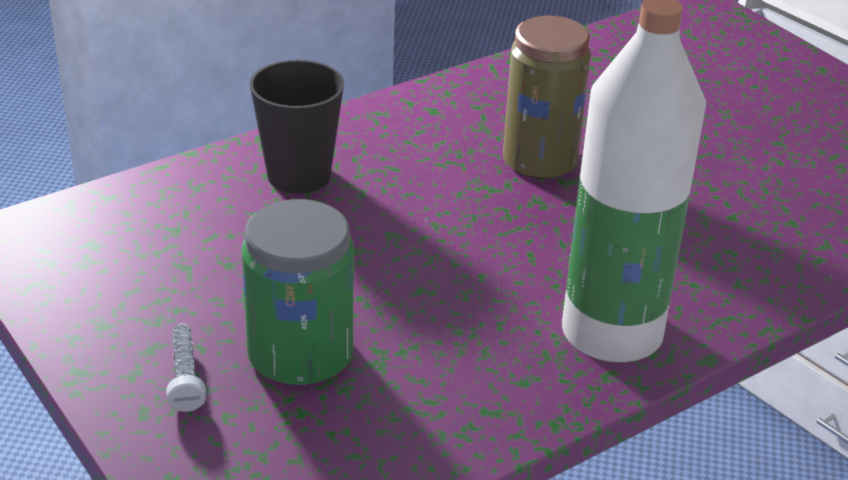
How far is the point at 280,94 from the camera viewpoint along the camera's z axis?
4.445 feet

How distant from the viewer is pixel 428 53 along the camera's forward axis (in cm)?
349.9

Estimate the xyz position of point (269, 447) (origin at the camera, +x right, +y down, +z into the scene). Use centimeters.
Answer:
(-12.0, 16.1, 107.5)

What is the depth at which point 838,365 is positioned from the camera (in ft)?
7.627

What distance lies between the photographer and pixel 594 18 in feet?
12.077

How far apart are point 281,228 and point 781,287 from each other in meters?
0.473

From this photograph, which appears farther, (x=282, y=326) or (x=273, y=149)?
(x=273, y=149)

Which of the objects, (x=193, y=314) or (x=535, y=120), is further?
(x=535, y=120)

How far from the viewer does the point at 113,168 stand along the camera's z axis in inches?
106.77

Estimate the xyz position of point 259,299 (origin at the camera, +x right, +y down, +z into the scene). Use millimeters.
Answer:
(-129, 47, 1084)

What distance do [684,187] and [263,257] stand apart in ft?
1.085

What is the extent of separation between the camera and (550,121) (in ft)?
4.387

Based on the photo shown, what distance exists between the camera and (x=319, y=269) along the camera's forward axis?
1.064m

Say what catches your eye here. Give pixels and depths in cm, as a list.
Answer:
- bottle [634, 192]: 106.5 cm
- jar [546, 96]: 132.1 cm

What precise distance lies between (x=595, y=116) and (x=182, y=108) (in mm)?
1790

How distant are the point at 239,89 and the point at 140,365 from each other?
170.0 centimetres

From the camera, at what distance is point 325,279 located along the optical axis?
3.504ft

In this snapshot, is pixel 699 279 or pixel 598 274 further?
pixel 699 279
